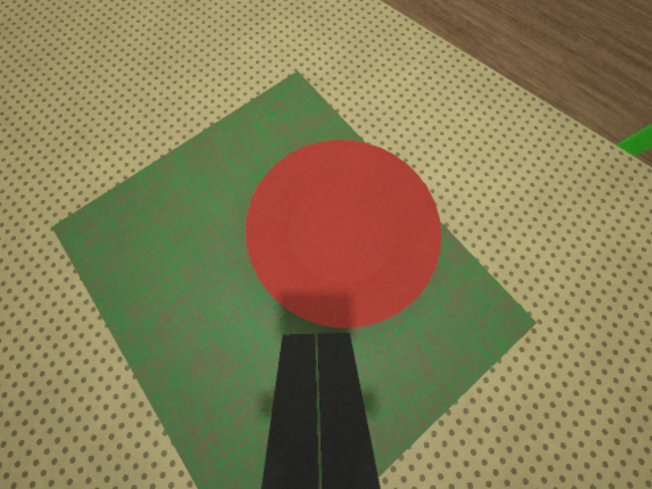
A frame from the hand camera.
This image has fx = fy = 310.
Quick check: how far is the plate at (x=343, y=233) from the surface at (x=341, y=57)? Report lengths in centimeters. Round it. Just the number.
26

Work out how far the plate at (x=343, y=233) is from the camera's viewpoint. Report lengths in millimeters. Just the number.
357

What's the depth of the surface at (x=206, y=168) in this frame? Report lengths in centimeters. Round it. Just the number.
37

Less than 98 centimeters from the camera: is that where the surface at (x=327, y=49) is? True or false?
true

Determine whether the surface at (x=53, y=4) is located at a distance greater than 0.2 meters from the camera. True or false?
true

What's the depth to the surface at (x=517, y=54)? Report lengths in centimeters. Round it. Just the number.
155

